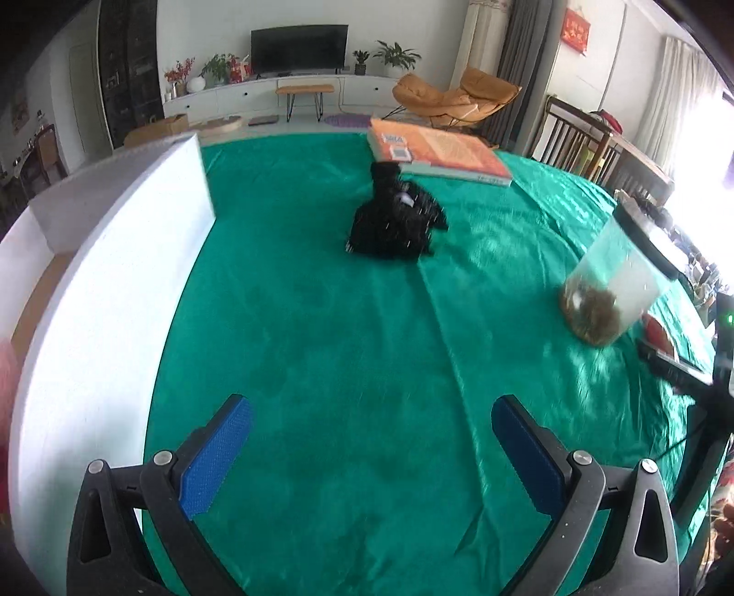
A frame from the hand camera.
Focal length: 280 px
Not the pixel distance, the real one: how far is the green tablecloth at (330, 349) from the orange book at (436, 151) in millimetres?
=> Around 333 millimeters.
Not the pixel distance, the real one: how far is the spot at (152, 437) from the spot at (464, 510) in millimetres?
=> Around 200 millimeters.
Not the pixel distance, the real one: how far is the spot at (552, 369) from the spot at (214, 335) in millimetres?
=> Around 257 millimeters.
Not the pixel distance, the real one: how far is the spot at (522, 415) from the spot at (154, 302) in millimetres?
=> Around 224 millimeters.
